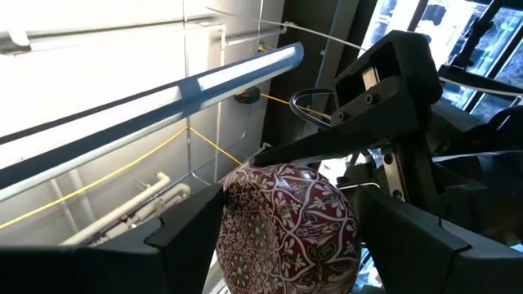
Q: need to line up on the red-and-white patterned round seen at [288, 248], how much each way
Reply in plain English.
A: You point straight at the red-and-white patterned round seen at [288, 248] after moving 0.2 cm left and 0.5 cm down.
